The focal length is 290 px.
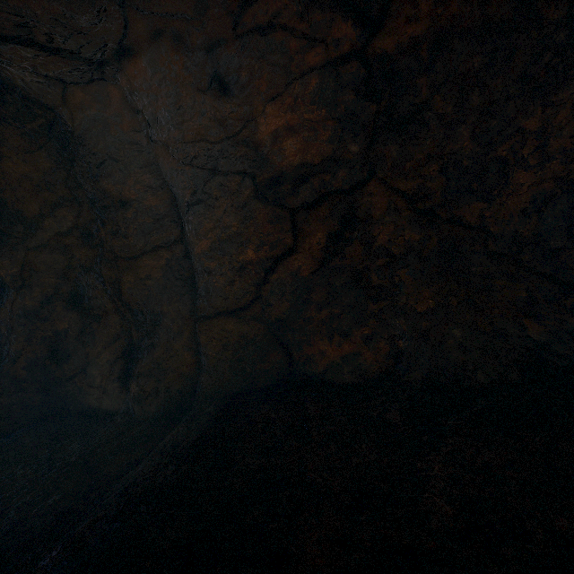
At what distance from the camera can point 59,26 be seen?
292 cm

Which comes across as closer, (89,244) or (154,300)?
(154,300)

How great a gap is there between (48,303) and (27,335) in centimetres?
64

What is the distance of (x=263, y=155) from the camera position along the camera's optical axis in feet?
13.3

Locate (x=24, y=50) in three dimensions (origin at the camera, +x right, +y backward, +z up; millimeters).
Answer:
(-2817, -3082, 2538)

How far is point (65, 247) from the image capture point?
5.14m

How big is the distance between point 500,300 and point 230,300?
336cm

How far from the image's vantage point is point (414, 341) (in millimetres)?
3320

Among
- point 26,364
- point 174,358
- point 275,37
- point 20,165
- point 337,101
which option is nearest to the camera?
point 275,37

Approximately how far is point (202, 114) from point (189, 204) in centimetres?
124

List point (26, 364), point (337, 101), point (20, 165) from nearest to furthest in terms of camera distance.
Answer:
point (337, 101), point (20, 165), point (26, 364)

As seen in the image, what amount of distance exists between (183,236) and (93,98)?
2.13m

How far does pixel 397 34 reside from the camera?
319 cm

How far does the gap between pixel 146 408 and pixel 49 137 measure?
168 inches

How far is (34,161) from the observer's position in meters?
4.51

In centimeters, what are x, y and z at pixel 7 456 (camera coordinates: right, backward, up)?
(-380, -390, -230)

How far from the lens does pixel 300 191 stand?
3996 millimetres

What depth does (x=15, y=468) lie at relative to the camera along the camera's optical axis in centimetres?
362

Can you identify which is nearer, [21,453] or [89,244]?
[21,453]

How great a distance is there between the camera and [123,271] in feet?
15.3

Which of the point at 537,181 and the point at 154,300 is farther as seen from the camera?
the point at 154,300

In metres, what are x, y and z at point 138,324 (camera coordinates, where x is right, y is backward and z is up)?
(-2.50, -4.83, -0.63)

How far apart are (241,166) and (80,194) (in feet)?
9.58
